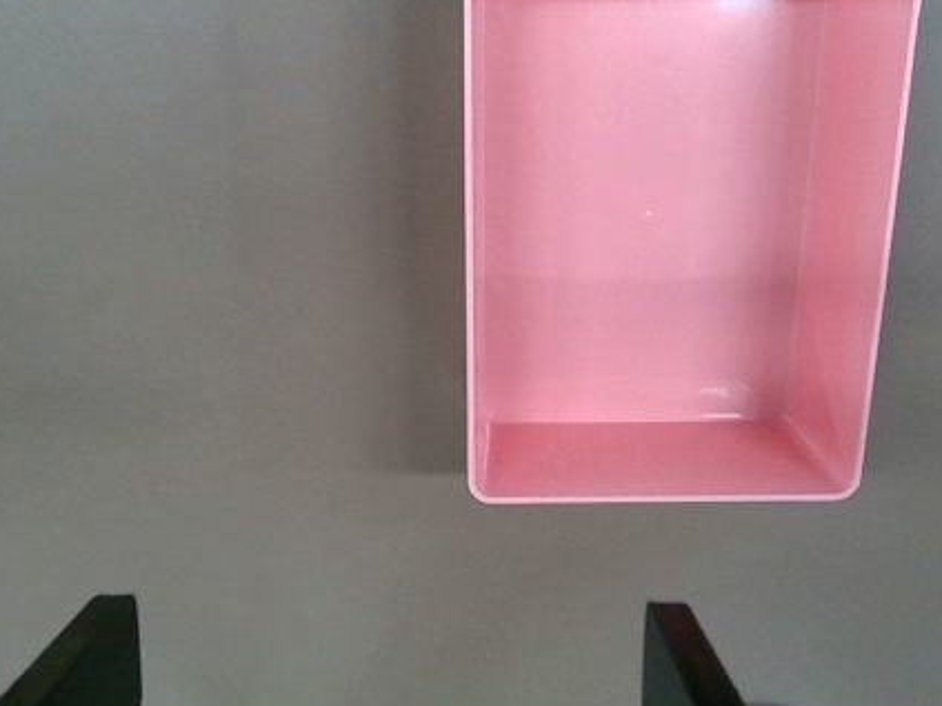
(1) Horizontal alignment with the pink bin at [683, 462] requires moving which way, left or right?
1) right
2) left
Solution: 1
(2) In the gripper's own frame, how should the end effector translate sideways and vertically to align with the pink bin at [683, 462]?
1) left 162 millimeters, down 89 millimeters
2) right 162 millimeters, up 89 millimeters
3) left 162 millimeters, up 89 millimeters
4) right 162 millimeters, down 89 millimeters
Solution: 4
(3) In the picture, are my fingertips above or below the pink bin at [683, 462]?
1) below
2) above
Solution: 1
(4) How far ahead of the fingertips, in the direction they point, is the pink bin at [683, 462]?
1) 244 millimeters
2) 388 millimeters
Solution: 2
